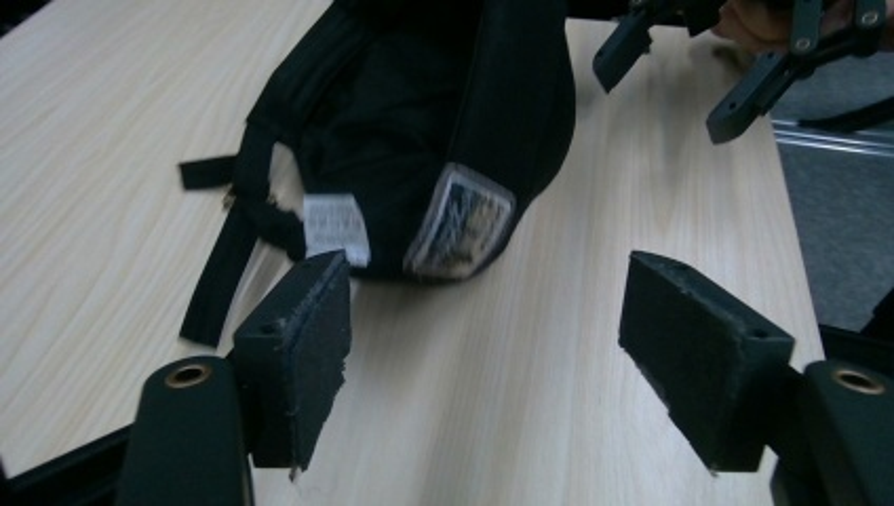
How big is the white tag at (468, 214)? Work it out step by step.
Actual span ≈ 3.3 cm
Opposite edges: (441, 276), (484, 178)
Span in the image = √((484 − 441)² + (276 − 178)²) = 107 px
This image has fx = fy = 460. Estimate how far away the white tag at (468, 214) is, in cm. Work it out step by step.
Depth = focal length × actual span / span in the image = 460 × 3.3 / 107 = 14.2 cm
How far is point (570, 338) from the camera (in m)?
0.21
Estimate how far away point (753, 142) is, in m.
0.28
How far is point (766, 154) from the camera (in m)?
0.27
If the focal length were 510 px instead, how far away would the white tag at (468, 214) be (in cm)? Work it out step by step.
Depth = focal length × actual span / span in the image = 510 × 3.3 / 107 = 15.7 cm
